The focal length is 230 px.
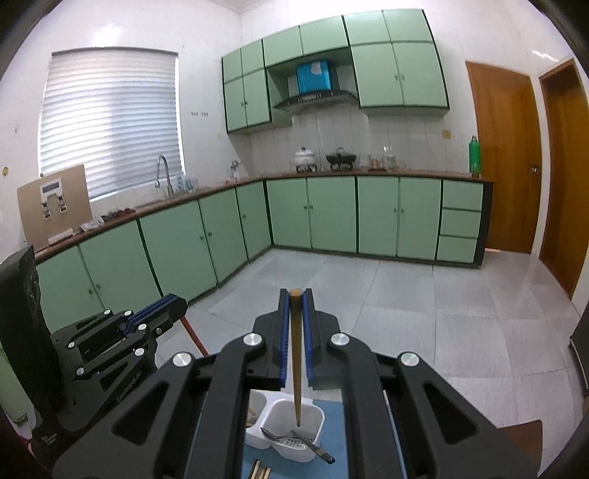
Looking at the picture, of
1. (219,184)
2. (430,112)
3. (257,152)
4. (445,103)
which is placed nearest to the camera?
(445,103)

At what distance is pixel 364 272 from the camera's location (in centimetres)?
180.3

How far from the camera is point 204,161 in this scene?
85.81 inches

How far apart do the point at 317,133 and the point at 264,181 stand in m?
0.829

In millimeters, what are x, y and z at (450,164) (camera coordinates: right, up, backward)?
(1550, 774, -1778)

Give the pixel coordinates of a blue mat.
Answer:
(337, 438)

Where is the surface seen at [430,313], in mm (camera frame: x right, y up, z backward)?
(864, -455, -1204)

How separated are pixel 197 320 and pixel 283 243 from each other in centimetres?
128.2

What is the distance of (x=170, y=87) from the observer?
161.3 centimetres

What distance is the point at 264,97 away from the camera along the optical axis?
6.556 feet

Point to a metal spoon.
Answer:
(272, 436)

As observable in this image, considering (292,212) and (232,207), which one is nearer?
(232,207)

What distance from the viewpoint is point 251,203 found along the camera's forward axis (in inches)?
83.17

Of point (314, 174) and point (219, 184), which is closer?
point (314, 174)

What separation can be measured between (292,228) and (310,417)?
2.103 m

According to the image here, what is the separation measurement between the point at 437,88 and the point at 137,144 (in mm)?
2578

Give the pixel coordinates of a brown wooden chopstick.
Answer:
(295, 353)

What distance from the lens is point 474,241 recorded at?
1.454 m

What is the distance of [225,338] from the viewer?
1.225m

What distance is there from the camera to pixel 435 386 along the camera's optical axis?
48 millimetres
